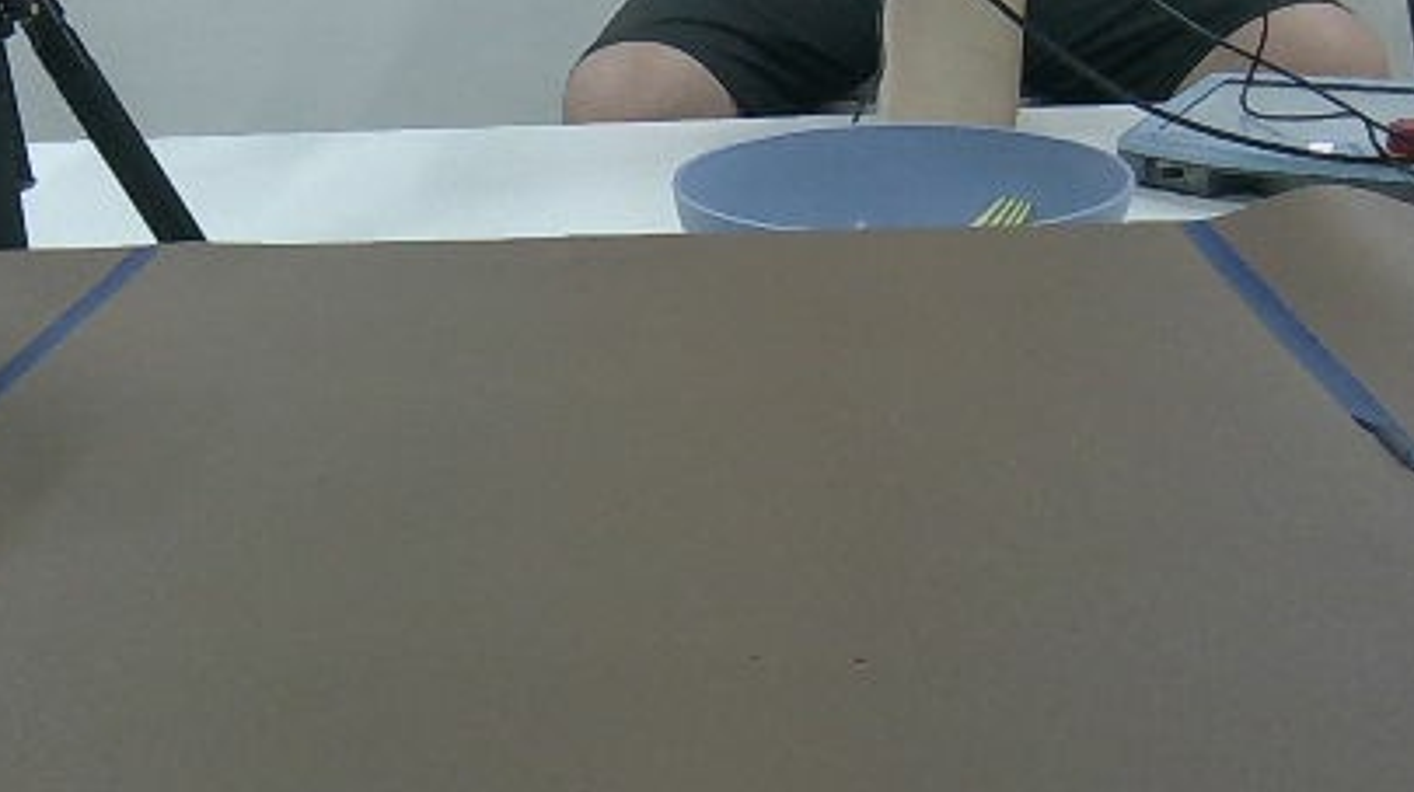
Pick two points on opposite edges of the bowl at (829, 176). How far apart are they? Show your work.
Physical span ≈ 19.7 cm
Edges: (675, 179), (1129, 172)
Span in the image = √((1129 - 675)² + (179 - 172)²) = 454 px
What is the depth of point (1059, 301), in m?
0.53
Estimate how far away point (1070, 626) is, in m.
0.35
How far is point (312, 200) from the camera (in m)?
1.12
